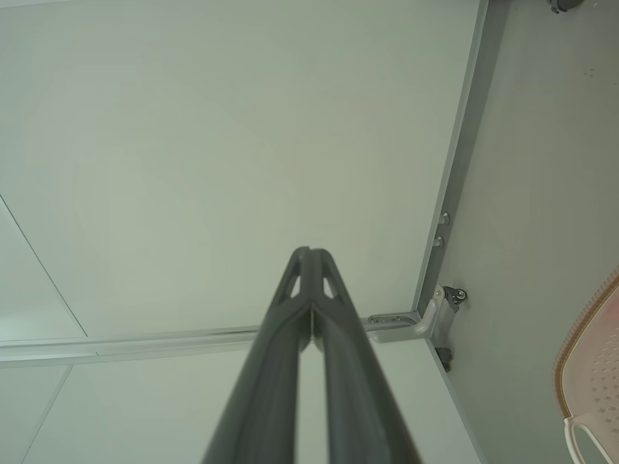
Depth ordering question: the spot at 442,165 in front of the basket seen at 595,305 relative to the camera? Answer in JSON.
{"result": false}
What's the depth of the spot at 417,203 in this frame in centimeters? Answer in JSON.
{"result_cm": 90.3}
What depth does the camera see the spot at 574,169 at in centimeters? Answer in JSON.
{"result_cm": 55.5}
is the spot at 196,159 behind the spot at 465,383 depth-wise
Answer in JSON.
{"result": false}
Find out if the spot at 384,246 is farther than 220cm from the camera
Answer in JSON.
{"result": false}
